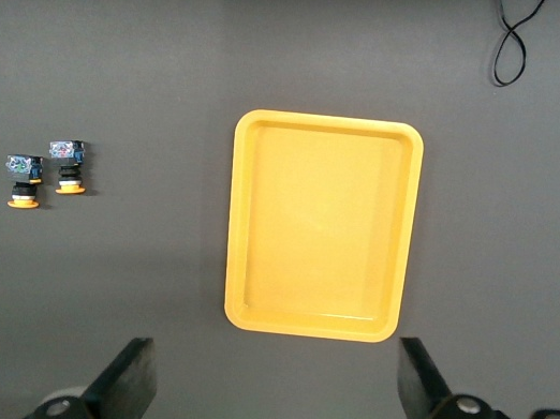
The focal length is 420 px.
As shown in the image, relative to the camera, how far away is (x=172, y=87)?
1.999ft

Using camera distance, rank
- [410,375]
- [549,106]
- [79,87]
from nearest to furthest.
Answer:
[410,375] < [549,106] < [79,87]

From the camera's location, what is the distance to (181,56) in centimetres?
59.9

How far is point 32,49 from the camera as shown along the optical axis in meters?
0.615

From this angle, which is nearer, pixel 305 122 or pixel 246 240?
pixel 305 122

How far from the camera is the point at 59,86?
0.623 metres

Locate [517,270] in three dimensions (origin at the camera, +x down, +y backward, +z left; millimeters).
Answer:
(94, -622, -366)

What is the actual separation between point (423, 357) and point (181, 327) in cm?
60.9

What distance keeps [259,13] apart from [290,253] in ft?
1.154

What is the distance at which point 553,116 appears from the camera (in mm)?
573

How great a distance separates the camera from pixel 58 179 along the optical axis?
652 millimetres

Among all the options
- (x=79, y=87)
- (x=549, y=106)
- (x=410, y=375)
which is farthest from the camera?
(x=79, y=87)

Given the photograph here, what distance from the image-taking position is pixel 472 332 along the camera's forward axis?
64.7cm

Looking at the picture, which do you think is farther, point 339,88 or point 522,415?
point 522,415

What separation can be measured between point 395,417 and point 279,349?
0.747 ft

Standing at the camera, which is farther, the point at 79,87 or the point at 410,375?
the point at 79,87

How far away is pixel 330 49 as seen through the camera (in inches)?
22.86

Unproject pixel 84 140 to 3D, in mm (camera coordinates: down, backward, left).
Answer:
(-104, -637, 296)

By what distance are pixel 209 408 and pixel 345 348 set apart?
0.843ft

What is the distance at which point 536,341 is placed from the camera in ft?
2.106

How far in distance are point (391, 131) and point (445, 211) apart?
0.151 meters

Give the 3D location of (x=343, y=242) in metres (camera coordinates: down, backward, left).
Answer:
(0.051, -0.633, -0.098)

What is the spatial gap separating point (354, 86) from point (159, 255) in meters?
0.395
